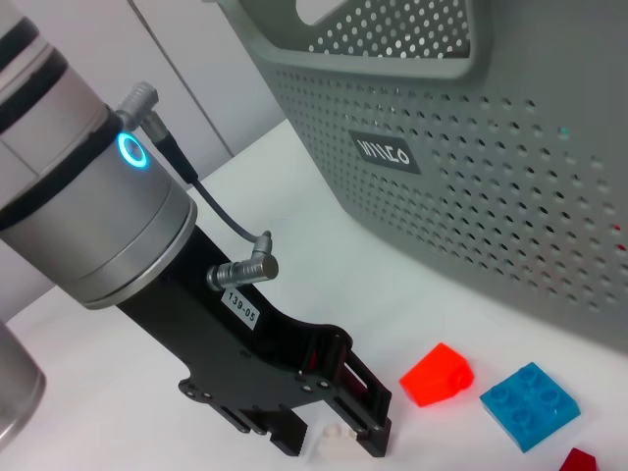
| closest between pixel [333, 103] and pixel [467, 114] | pixel [467, 114] |
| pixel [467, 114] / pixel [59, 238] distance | 153 mm |
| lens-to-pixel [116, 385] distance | 452 mm |
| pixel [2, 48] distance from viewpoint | 179 mm |
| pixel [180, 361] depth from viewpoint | 435 mm |
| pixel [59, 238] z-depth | 201 mm |
